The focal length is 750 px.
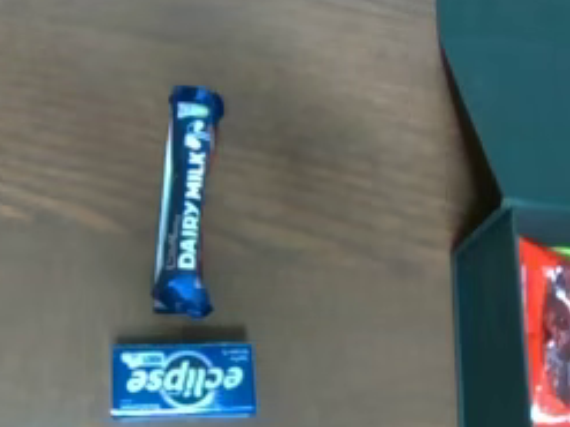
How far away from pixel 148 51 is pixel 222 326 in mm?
194

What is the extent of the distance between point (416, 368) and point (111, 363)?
0.18 meters

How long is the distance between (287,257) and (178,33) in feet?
0.57

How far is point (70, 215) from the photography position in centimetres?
45.0

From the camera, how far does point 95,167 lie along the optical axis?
464 millimetres

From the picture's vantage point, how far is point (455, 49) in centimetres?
53.3

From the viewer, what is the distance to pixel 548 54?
545 mm

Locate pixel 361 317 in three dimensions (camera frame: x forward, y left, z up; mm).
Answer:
(458, -44, -62)

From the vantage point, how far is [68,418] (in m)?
0.41

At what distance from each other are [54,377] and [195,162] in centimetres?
14.6

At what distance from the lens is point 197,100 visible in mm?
463

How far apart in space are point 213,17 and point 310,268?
192 mm

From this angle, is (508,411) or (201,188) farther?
(201,188)

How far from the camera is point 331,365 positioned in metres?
0.44

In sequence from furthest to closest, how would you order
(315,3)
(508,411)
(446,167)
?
(315,3) → (446,167) → (508,411)

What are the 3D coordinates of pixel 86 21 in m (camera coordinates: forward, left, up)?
(0.502, 0.137, 0.132)

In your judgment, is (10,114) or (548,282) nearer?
(548,282)

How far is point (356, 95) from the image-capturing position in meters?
0.52

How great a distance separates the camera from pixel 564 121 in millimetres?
480

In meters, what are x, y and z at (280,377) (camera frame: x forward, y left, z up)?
(0.437, 0.004, -0.093)

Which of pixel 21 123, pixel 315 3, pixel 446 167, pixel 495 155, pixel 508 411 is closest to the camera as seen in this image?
pixel 508 411

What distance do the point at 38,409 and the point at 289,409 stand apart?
139 mm

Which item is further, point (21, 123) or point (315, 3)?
point (315, 3)
